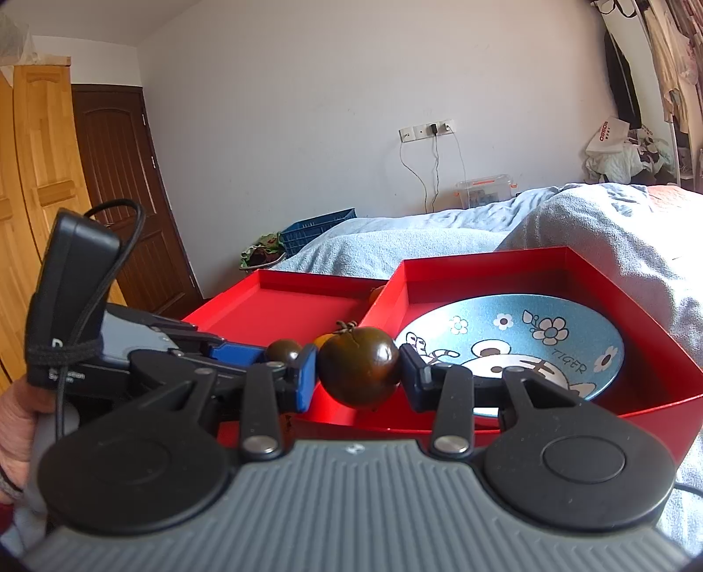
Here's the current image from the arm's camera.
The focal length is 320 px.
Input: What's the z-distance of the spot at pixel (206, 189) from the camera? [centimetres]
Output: 233.1 cm.
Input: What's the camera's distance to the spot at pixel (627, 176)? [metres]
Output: 1.477 m.
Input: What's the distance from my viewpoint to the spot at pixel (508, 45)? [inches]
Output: 62.9 in.
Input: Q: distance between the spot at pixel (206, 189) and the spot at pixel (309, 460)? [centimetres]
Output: 265.2 cm.
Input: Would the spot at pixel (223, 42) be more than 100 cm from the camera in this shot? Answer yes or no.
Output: Yes.
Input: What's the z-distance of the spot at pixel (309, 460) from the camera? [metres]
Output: 0.053 m.
